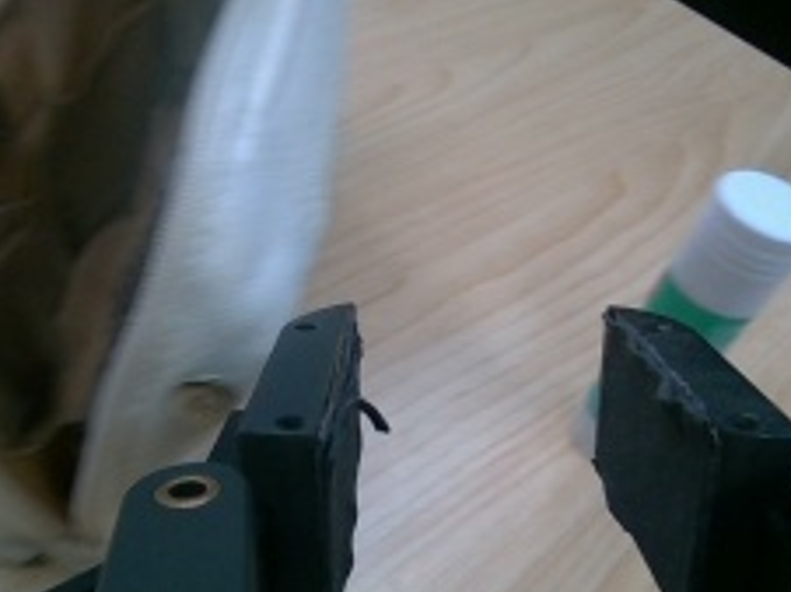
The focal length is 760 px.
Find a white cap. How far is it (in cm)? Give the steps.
Location: (764, 225)
Opposite edges: (692, 300), (789, 185)
Span in pixels = √((789 − 692)² + (300 − 185)²) = 150 px
True span ≈ 3.4 cm
Depth = focal length × true span ÷ span in pixels = 760 × 3.4 ÷ 150 = 17.2 cm
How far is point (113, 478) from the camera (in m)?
0.142
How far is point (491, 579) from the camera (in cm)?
20.6
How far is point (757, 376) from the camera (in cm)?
27.8
